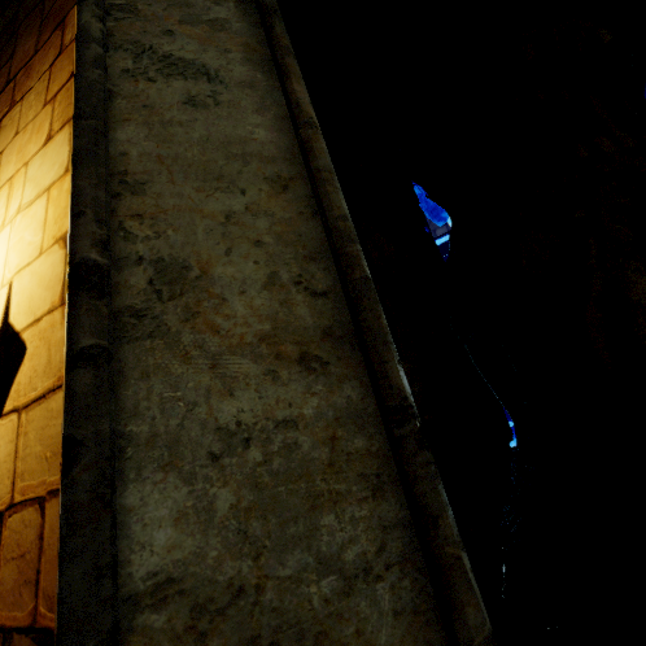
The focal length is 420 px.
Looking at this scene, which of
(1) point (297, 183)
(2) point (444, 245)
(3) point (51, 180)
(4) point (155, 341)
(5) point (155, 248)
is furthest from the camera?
(2) point (444, 245)

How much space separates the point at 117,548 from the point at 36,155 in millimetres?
2082

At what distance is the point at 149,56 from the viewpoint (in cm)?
147

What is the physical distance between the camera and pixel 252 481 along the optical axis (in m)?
0.92

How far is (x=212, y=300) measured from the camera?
109cm

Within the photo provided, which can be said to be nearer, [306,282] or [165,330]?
[165,330]

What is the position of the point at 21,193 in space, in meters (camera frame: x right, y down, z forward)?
(-1.51, -0.65, 2.04)

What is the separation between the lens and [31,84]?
242cm

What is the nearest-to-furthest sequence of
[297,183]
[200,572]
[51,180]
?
[200,572]
[297,183]
[51,180]

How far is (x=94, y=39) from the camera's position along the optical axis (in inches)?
55.0

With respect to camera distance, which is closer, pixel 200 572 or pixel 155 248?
pixel 200 572

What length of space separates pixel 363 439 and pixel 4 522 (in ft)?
4.19

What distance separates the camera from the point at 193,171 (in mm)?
1270

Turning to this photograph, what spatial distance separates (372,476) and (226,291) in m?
0.59

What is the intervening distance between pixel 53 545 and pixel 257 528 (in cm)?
74

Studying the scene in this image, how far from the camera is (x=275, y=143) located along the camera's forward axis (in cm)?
140

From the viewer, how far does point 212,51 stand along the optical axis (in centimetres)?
155

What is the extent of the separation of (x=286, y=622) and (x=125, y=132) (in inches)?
54.3

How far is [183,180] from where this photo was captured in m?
1.25

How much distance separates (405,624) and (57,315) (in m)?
1.46

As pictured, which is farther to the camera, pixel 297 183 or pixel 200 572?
pixel 297 183

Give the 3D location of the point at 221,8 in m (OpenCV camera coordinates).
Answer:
(-0.43, -1.34, 1.69)

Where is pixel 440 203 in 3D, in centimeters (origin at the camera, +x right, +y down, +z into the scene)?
(128, -132, 448)
